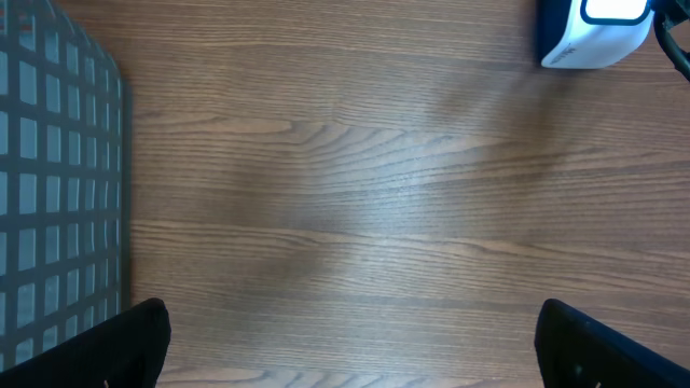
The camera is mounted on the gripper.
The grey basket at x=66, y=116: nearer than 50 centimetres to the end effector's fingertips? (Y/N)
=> Y
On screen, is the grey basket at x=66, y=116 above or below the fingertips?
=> above
